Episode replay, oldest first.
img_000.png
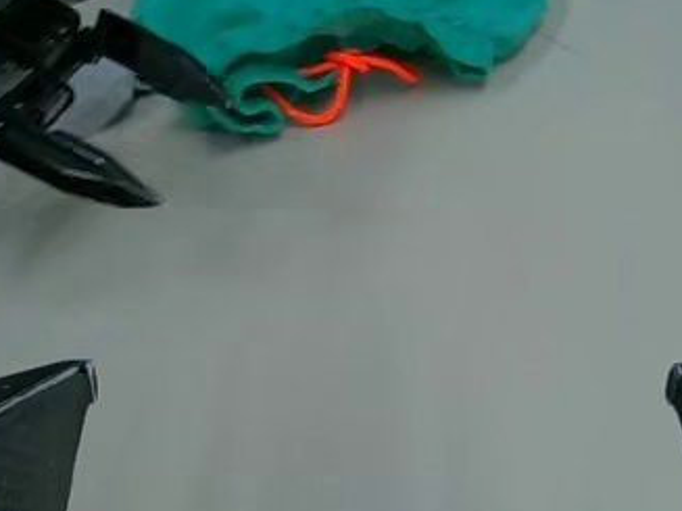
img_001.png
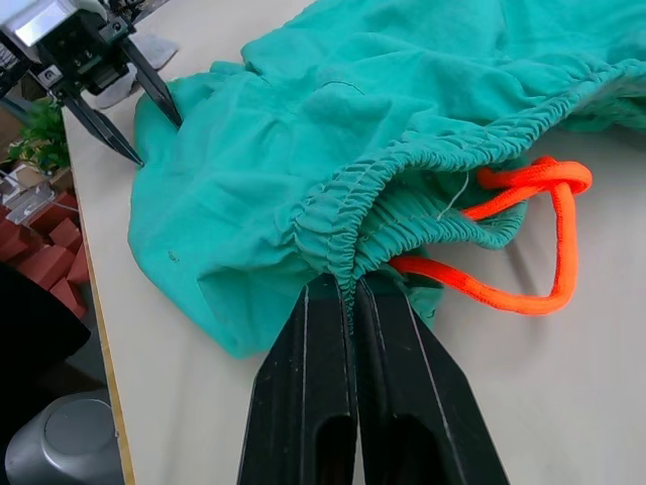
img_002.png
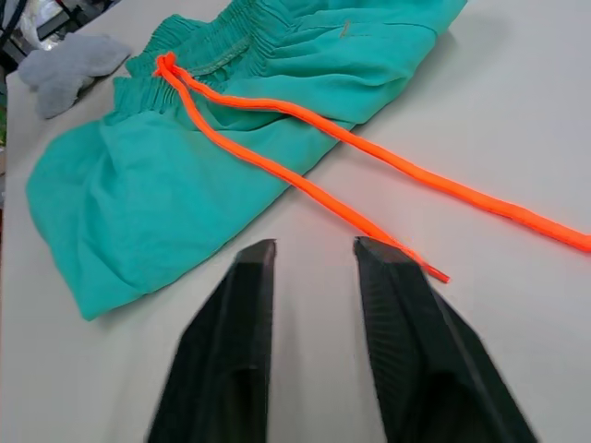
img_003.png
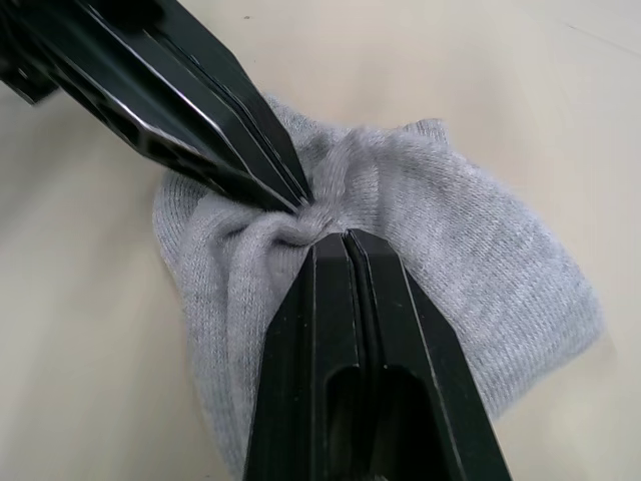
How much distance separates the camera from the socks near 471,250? 3.4 inches
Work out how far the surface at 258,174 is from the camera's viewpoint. 3.7 inches
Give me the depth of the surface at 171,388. 3.2 inches
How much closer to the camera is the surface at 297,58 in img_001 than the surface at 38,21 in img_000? 3.7 inches
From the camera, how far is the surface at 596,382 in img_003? 3.1 inches
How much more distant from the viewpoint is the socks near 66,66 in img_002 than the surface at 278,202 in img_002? 9.1 inches
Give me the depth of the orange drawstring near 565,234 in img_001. 4.5 inches
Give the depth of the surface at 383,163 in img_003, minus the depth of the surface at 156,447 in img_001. -2.4 inches
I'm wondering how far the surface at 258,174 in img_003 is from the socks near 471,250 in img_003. 2.0 inches
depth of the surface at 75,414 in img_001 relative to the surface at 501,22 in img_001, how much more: 5.9 inches
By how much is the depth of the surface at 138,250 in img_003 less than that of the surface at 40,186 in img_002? 4.9 inches
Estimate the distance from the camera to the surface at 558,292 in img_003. 3.0 inches
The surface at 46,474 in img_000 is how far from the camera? 3.4 inches
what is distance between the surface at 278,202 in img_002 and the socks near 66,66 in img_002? 14.9 inches
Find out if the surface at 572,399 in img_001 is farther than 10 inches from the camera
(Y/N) N
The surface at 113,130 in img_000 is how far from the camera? 20.3 inches
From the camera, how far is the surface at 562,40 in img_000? 19.4 inches
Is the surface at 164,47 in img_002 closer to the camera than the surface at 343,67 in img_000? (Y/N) Y
